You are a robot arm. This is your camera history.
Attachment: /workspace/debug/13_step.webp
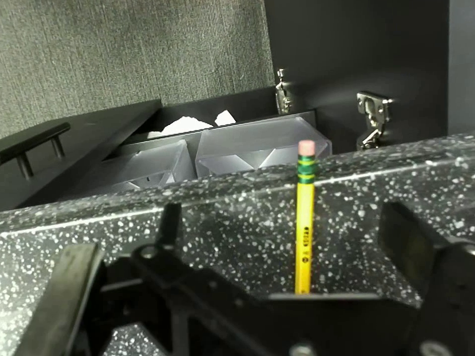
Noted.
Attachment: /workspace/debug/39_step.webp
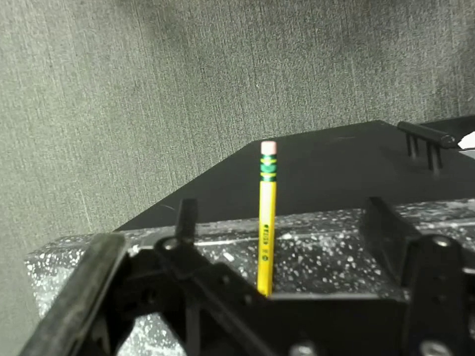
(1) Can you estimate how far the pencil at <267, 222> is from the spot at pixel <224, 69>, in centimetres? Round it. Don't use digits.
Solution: ninety-three centimetres
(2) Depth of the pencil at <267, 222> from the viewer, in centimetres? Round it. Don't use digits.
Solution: nineteen centimetres
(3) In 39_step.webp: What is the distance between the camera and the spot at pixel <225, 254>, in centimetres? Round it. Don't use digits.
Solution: twenty centimetres
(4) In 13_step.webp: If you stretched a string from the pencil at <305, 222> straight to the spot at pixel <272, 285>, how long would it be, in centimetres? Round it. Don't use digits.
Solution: four centimetres
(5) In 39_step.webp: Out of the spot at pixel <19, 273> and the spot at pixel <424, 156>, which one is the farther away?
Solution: the spot at pixel <19, 273>
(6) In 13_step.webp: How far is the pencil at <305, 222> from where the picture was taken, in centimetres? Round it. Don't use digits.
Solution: eighteen centimetres
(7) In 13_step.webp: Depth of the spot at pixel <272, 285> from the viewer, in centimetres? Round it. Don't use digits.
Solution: twenty centimetres
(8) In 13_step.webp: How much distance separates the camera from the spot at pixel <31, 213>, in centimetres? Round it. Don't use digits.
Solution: twenty centimetres
